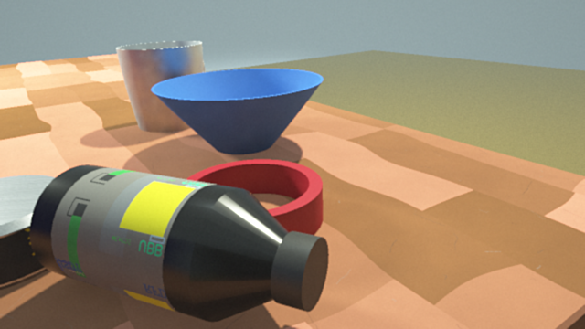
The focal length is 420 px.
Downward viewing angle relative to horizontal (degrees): 21°
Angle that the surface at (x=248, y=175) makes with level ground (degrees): 90°
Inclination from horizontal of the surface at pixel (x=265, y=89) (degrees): 52°
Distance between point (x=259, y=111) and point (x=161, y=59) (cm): 16.2 cm
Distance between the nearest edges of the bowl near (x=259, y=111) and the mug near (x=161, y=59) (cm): 1.2 cm
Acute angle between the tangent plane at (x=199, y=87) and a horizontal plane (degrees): 52°
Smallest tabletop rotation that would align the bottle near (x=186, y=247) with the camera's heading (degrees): 65°
